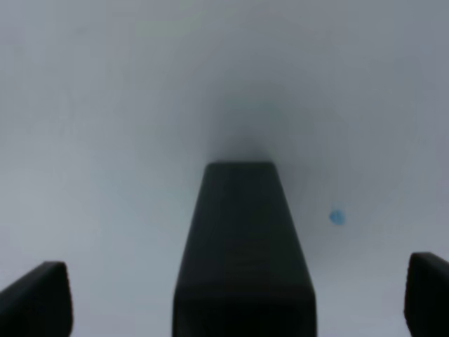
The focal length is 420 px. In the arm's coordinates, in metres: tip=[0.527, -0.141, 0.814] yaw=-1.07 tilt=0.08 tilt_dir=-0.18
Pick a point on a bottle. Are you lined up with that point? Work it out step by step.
Bottle: pixel (242, 239)
Going straight down, the gripper lands at: (240, 279)
Offset right in the image ~ 0.001 m
Offset up in the image ~ 0.010 m
Image right, in the arm's axes = (cos(yaw), sin(yaw)) = (cos(-1.07), sin(-1.07)) = (0.480, -0.877)
Image up, in the arm's axes = (-sin(yaw), cos(yaw)) = (0.877, 0.480)
Move = offset right * image right + offset up * image up = 0.001 * (0.480, -0.877) + 0.010 * (0.877, 0.480) = (0.009, 0.004) m
New position = tip + move = (0.527, -0.141) + (0.009, 0.004) = (0.536, -0.137) m
Length of the move = sqrt(0.009**2 + 0.004**2) = 0.010 m
Lined up (within 0.02 m)? 0.010 < 0.02, so yes
